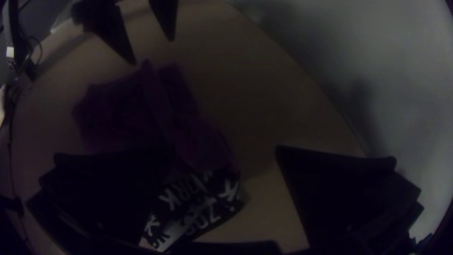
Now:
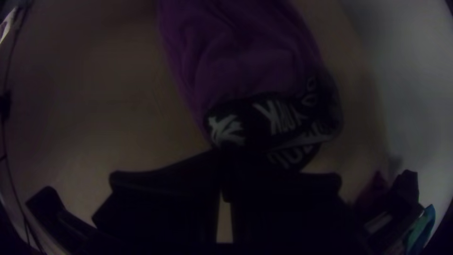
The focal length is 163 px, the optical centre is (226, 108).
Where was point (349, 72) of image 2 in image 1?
[294, 137]
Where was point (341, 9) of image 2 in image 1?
[283, 49]
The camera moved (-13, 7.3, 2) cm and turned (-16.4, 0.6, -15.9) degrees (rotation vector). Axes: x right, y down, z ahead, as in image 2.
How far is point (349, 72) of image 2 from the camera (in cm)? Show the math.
Match in image 1: (294, 137)
Lens distortion: too large to triangulate
Depth ≈ 23.5 cm
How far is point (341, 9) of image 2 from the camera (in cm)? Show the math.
Match in image 1: (283, 49)
Lens distortion: too large to triangulate
Depth ≈ 29.4 cm
